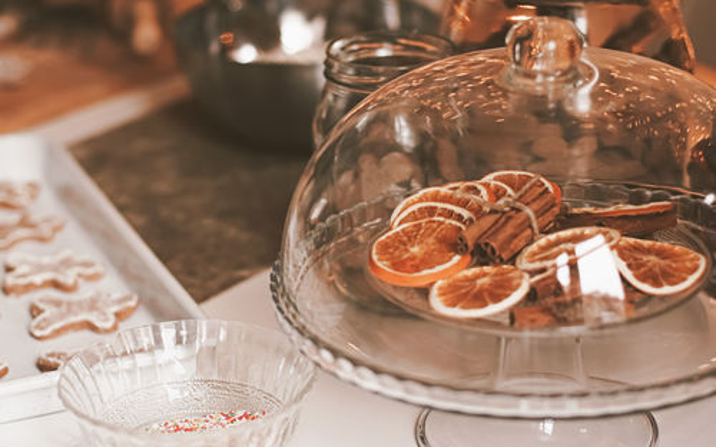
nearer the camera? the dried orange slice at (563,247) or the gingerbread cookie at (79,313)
dried orange slice
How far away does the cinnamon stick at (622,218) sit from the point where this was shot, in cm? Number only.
87.5
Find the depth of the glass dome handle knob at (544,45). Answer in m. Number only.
0.865
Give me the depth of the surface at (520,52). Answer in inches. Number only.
34.3
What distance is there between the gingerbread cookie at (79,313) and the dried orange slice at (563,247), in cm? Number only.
39.5
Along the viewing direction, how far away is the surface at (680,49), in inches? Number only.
39.9
